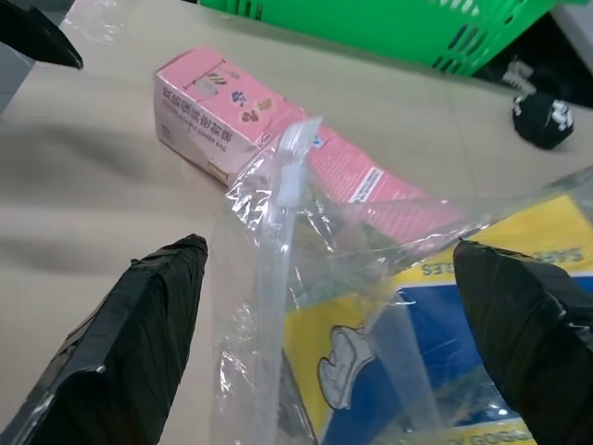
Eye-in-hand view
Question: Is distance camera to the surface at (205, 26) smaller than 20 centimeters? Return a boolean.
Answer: false

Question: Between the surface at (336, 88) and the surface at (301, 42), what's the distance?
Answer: Roughly 7.0 centimeters.

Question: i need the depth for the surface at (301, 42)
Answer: Somewhere near 37.9 centimeters.

